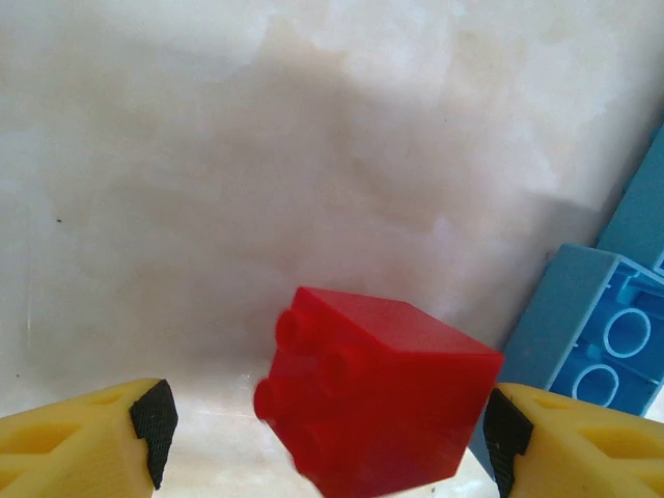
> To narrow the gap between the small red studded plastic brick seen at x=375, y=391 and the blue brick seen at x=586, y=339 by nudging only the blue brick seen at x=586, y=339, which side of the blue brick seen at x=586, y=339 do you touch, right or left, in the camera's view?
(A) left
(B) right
B
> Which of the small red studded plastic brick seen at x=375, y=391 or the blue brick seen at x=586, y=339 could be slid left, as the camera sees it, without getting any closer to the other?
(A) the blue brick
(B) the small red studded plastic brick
B
